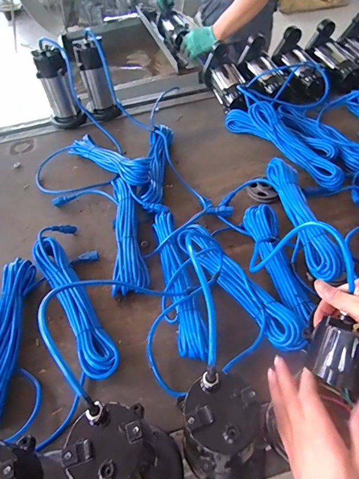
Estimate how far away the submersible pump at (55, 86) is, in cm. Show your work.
Edges: (39, 42), (72, 129)
True size ≈ 30.1 cm
Size in pixels = √((72 − 39)² + (129 − 42)²) = 93 px
Focal length ≈ 340 px
Depth = focal length × true size / size in pixels = 340 × 30.1 / 93 = 110.0 cm
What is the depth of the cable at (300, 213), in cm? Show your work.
Edges: (278, 158), (334, 282)
True size ≈ 30.6 cm
Size in pixels = √((334 − 278)² + (282 − 158)²) = 136 px
Depth = focal length × true size / size in pixels = 340 × 30.6 / 136 = 76.5 cm
